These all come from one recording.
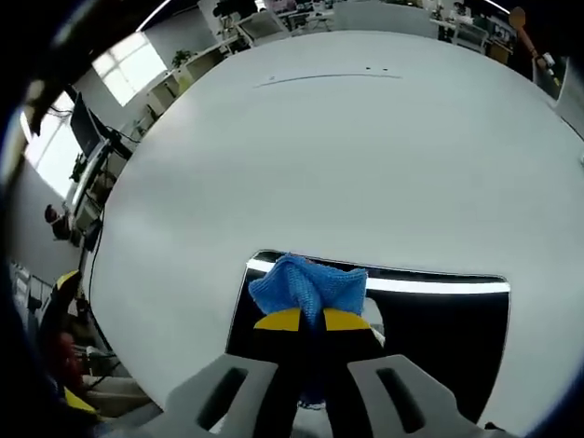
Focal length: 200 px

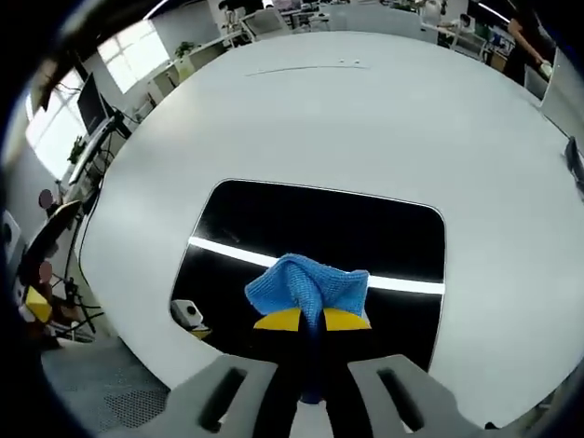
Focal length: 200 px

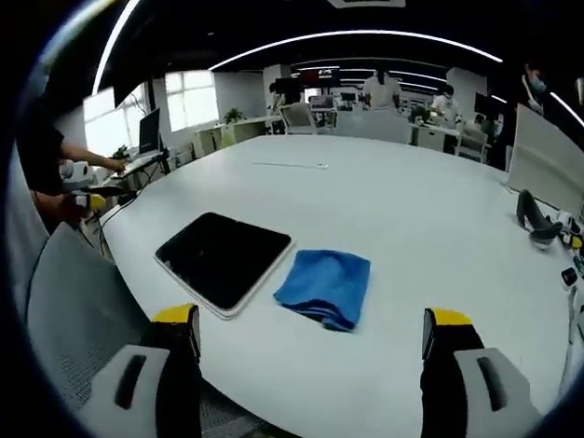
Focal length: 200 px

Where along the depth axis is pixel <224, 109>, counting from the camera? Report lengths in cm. 487 centimetres
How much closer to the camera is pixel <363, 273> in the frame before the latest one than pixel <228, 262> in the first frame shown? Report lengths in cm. 7 centimetres
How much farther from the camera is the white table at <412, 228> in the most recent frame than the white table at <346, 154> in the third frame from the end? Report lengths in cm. 11 centimetres
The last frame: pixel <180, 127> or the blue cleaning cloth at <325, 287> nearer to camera The blue cleaning cloth at <325, 287>
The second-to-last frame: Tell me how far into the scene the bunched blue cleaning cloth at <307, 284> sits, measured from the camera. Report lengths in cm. 10 centimetres
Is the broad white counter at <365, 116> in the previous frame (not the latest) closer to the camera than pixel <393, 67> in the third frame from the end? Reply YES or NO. YES
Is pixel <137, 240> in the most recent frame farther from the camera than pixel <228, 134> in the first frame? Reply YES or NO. YES
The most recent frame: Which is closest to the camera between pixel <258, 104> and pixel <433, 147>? Pixel <433, 147>
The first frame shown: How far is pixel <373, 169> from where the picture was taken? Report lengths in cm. 17 centimetres
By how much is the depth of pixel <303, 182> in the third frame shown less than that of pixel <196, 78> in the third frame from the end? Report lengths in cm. 201 centimetres
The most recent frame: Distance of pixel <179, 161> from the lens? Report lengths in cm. 428 centimetres
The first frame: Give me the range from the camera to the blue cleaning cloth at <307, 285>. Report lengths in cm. 11 centimetres
